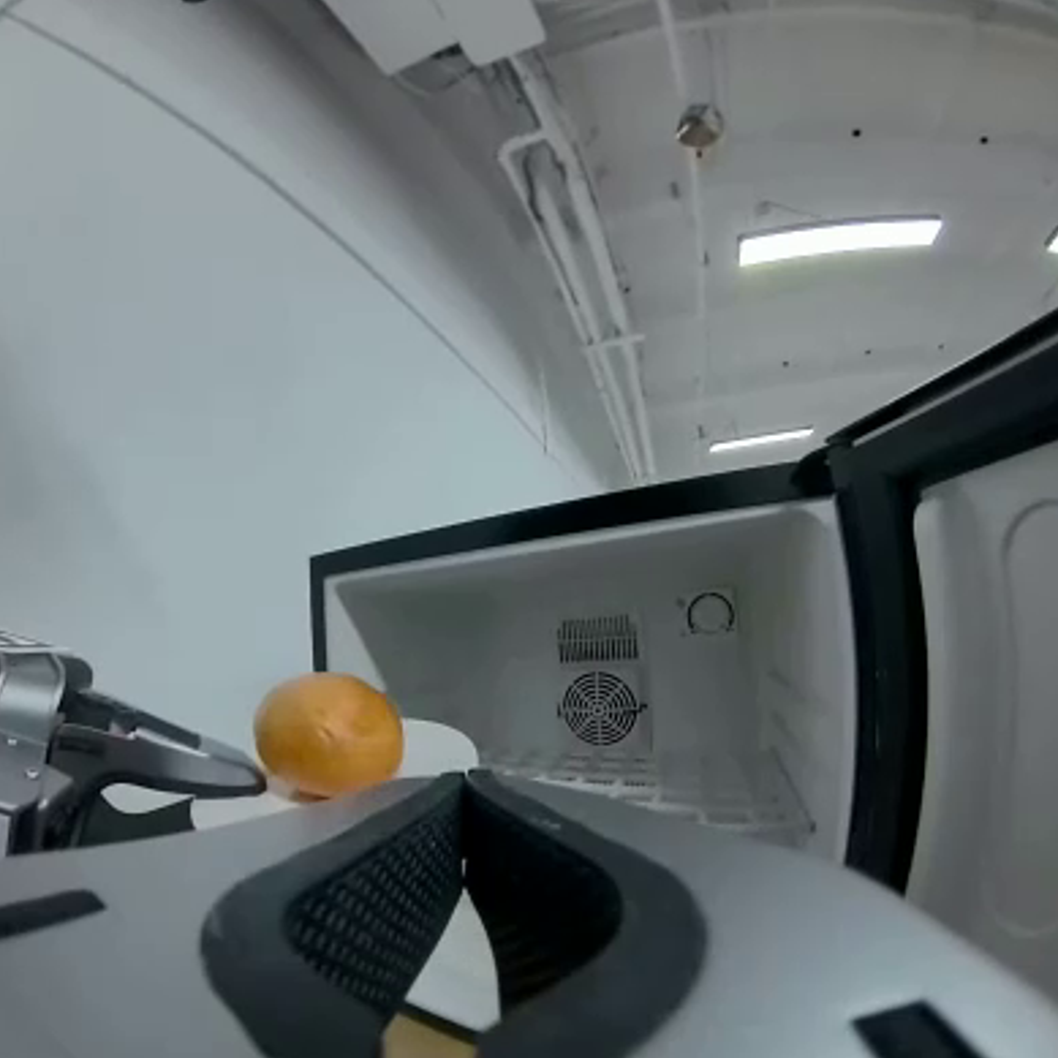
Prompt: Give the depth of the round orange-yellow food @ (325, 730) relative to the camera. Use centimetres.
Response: 19.6 centimetres

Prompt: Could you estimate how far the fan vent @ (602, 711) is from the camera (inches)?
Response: 15.8 inches

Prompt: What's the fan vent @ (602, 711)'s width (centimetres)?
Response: 8.0 centimetres

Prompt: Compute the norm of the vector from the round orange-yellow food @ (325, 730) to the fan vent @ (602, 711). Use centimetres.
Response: 30.1 centimetres

